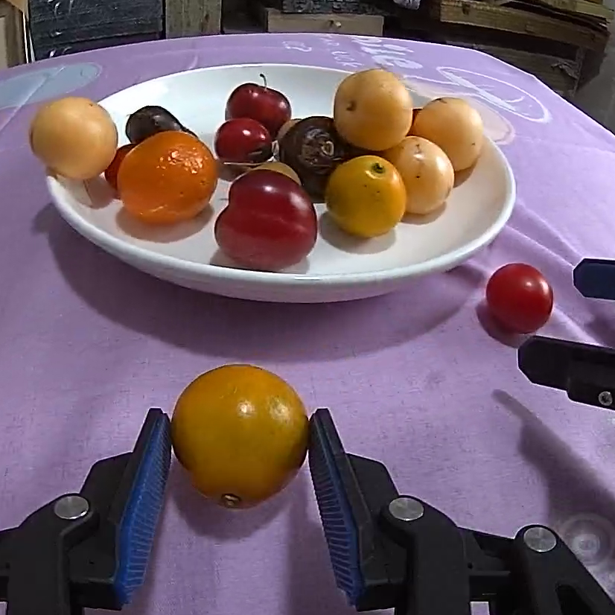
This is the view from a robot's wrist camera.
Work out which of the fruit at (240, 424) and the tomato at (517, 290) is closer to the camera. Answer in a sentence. Between the fruit at (240, 424) and the tomato at (517, 290), the one that comes first in depth is the fruit.
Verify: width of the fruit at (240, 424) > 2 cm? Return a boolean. True
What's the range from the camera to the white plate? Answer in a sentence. The camera is separated from the white plate by 20.4 cm.
